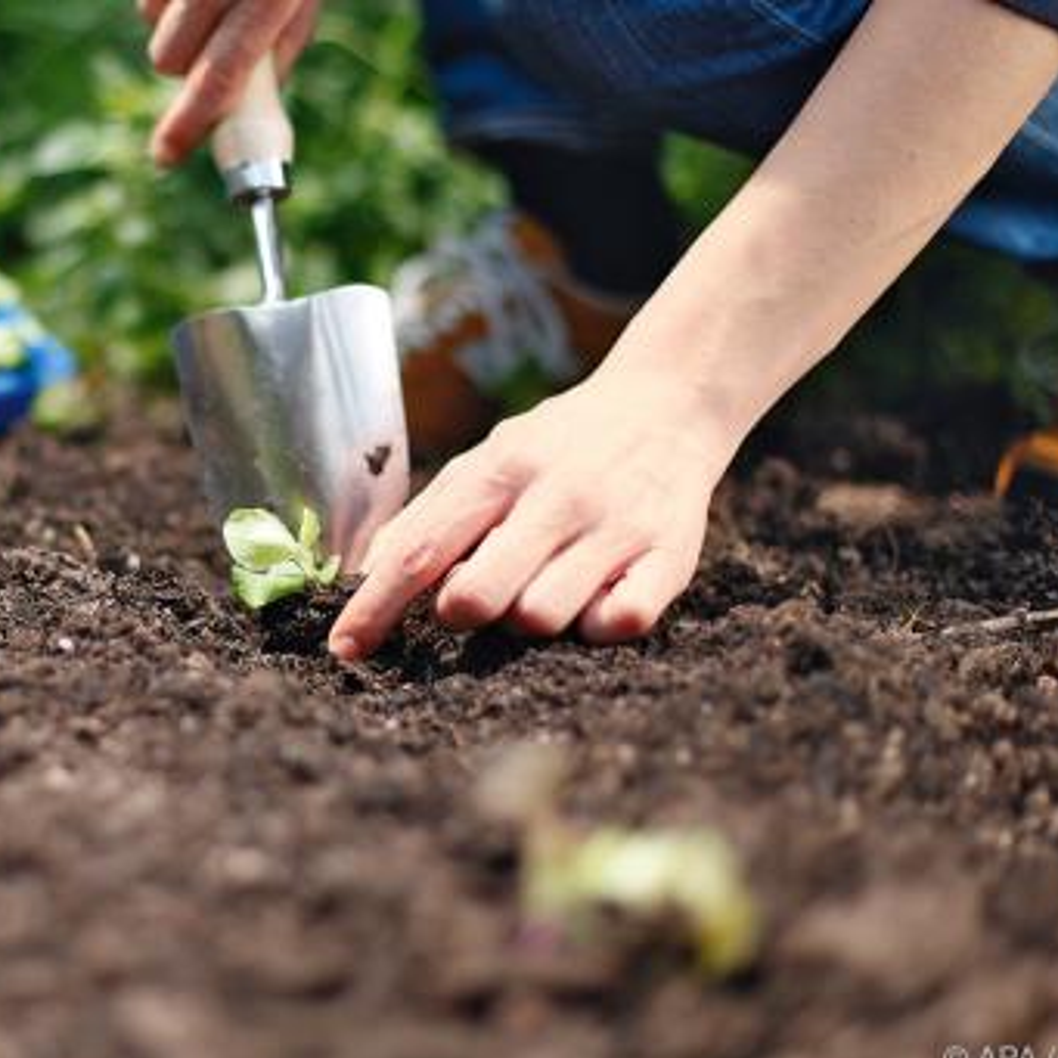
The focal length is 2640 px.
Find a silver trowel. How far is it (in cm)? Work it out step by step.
Position in the image: (293, 370)
Opposite edges: (255, 72), (342, 563)
Span in the image = √((342 - 255)² + (563 - 72)²) = 499 px
Physical span ≈ 17.8 cm
Depth = focal length × physical span / span in the image = 2640 × 17.8 / 499 = 94.2 cm
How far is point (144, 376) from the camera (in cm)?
122.9
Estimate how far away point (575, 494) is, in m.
0.85
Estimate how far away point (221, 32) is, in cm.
98.7
